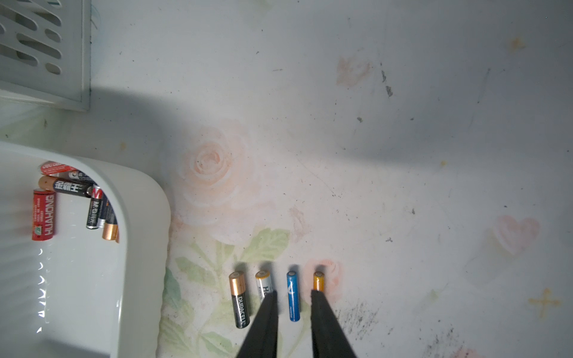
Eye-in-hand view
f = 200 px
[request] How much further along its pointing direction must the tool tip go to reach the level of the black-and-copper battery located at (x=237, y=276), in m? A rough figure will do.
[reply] Roughly 0.07 meters.
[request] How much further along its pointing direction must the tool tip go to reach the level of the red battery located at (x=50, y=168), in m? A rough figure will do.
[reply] Roughly 0.11 meters.
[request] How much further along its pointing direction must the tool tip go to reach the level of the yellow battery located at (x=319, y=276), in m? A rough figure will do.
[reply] Roughly 0.07 meters.
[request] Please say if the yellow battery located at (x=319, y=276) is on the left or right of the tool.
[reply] From what I can see, right.
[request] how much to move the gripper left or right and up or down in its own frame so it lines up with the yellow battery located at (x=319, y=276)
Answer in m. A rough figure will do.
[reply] To center the yellow battery located at (x=319, y=276) on the tool axis, the gripper moves 0.03 meters to the right and 0.07 meters down.
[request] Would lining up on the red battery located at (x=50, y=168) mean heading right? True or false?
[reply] false
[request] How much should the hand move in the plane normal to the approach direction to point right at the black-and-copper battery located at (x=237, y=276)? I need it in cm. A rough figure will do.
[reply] Move 5 centimeters to the left and 7 centimeters down.
